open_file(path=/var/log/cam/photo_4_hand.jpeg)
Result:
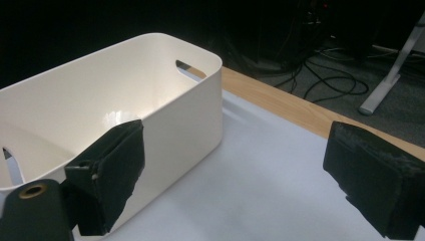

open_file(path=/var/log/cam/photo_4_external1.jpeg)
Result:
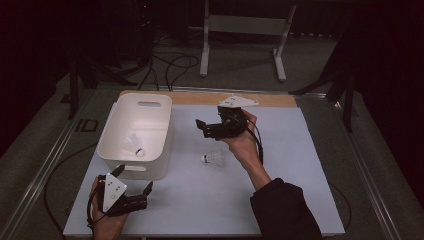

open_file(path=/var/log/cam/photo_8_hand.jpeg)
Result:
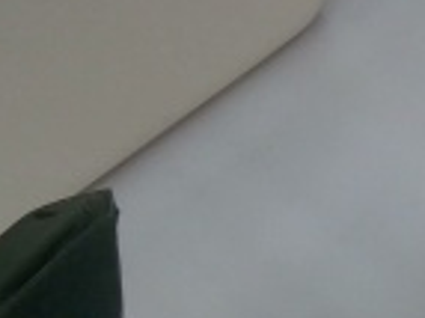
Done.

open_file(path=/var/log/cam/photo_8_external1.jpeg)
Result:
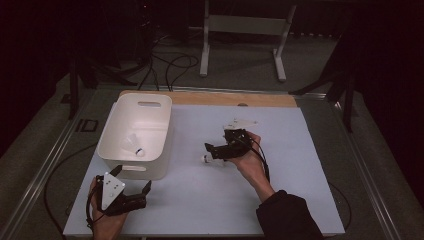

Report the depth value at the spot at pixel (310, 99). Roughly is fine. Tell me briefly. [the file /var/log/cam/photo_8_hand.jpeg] Roughly 290 mm from the viewpoint.
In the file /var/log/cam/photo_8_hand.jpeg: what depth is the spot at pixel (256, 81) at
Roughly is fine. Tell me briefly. Close to 304 mm.
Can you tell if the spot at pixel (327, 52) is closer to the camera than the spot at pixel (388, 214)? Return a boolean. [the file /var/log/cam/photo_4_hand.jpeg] false
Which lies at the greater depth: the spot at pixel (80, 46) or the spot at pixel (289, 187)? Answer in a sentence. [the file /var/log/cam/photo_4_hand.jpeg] I'd go with the spot at pixel (80, 46).
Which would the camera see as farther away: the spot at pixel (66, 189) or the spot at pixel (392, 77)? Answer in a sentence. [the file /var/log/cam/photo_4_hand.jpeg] The spot at pixel (392, 77) is the more distant one.
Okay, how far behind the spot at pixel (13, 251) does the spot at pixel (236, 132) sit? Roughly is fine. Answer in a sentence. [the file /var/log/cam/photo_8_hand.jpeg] That's about 208 mm.
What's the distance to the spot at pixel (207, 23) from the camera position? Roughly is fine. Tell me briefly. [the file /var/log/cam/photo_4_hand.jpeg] 1478 mm or so.
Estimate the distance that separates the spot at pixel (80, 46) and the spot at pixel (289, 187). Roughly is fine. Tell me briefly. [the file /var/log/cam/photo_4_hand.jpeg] Estimated: 1188 mm.
